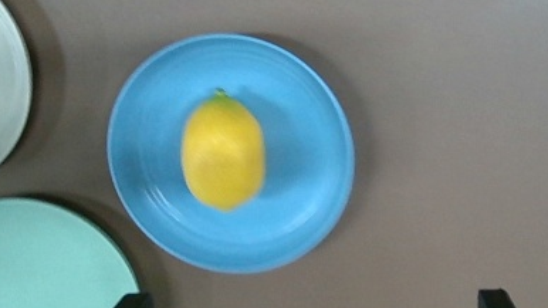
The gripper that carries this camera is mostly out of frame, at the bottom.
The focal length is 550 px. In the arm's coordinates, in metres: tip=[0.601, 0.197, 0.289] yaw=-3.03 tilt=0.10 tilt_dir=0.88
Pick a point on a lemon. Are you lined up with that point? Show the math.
Lemon: pixel (223, 154)
Where the gripper would land: (362, 107)
Gap right in the image ~ -0.096 m
Gap up in the image ~ -0.021 m
Image right, in the arm's axes = (cos(yaw), sin(yaw)) = (cos(-3.03), sin(-3.03)) = (-0.994, -0.111)
Image up, in the arm's axes = (-sin(yaw), cos(yaw)) = (0.111, -0.994)
Move = gap right * image right + gap up * image up = -0.096 * (-0.994, -0.111) + (-0.021) * (0.111, -0.994) = (0.093, 0.032) m
Goal = tip + move = (0.601, 0.197) + (0.093, 0.032) = (0.694, 0.229) m
Length of the move = sqrt(0.093**2 + 0.032**2) = 0.098 m
Lined up (within 0.02 m)? 0.098 >= 0.02, so no
